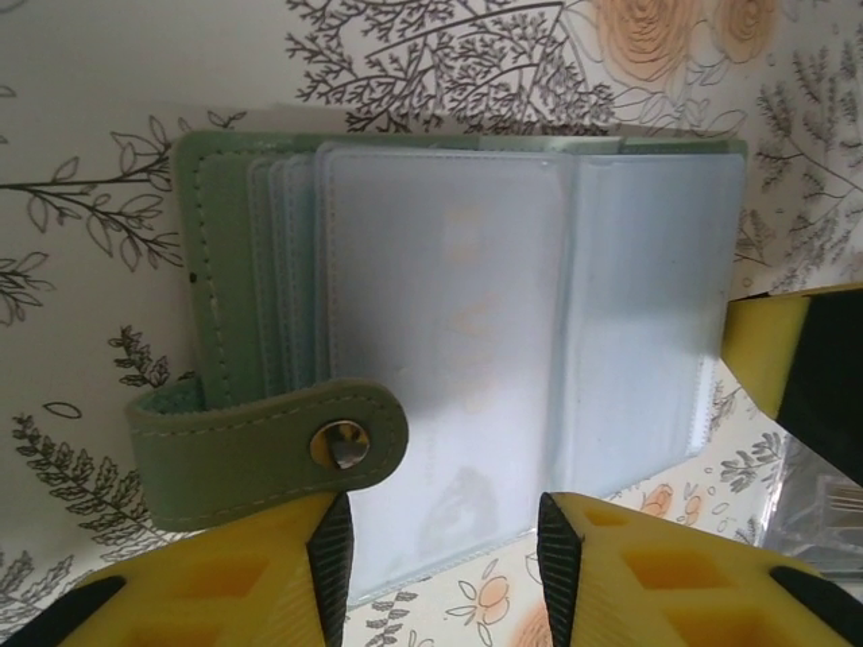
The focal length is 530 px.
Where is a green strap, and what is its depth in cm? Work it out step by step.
Pixel: (256, 452)
Endpoints: (138, 468), (398, 401)
Apparent size = √((398 − 138)² + (468 − 401)²) = 268 px
Real size ≈ 4.2 cm
Depth = focal length × real size ÷ apparent size = 530 × 4.2 ÷ 268 = 8.3 cm
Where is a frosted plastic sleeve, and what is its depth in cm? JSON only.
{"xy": [447, 243], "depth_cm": 10.4}
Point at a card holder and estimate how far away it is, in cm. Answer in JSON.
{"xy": [447, 365], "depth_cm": 11.1}
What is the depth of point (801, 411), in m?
0.14
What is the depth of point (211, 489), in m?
0.08
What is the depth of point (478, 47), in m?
0.11
